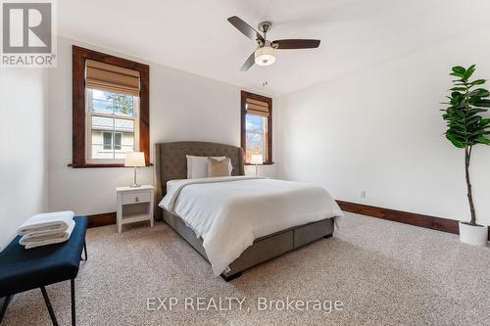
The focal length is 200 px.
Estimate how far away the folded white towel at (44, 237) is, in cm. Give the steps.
Edge pixels: (18, 243), (75, 225)
Actual size ≈ 39.9 cm
Apparent size = √((75 - 18)² + (243 - 225)²) = 60 px
Depth = focal length × actual size / apparent size = 200 × 39.9 / 60 = 133.0 cm
